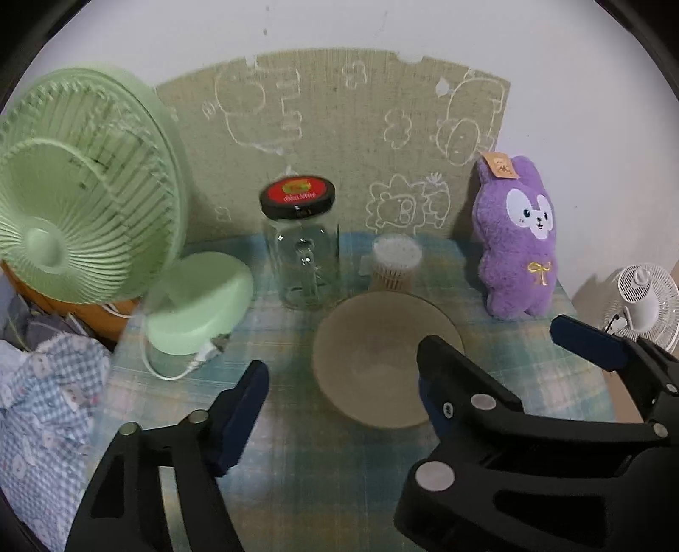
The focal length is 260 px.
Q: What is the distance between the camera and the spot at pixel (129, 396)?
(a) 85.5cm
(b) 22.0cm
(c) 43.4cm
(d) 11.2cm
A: b
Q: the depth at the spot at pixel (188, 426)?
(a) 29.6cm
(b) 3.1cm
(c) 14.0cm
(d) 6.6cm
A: d
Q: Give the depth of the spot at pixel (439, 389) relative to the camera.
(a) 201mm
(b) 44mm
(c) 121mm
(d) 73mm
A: d
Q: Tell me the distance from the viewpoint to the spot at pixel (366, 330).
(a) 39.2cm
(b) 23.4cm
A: b
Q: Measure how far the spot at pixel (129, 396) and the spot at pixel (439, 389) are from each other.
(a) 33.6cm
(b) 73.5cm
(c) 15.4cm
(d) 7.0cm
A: a
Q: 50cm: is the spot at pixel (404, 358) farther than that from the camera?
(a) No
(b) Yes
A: a
